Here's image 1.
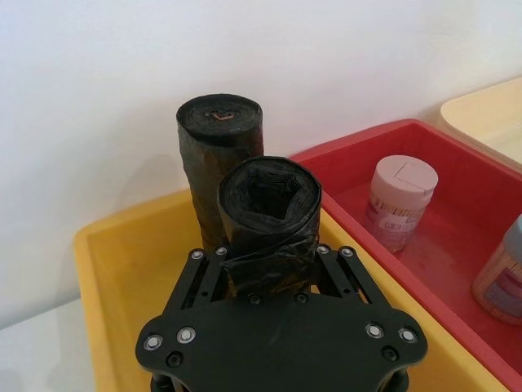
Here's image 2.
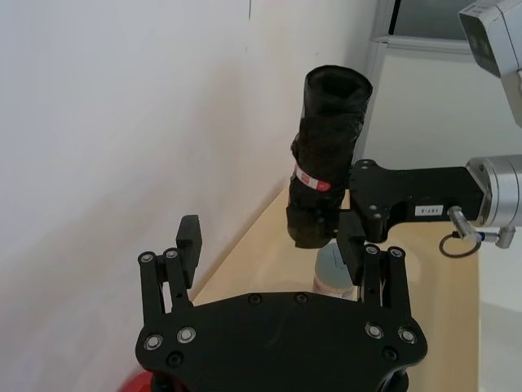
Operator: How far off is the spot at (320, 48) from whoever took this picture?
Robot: About 487 mm
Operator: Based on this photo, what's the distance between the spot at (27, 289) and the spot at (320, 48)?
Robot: About 469 mm
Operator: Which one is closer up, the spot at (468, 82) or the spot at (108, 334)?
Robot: The spot at (108, 334)
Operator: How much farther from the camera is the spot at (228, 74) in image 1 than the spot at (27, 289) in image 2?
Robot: 78 mm
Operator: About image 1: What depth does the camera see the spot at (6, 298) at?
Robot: About 252 mm
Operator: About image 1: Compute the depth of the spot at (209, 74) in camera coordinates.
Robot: About 238 mm
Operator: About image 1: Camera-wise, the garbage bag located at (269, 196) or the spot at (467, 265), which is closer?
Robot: The garbage bag located at (269, 196)
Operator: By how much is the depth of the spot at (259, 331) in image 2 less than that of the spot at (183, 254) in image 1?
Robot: 186 mm
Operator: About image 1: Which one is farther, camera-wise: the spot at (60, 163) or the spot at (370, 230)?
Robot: The spot at (370, 230)
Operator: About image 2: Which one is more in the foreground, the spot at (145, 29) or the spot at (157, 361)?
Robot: The spot at (157, 361)
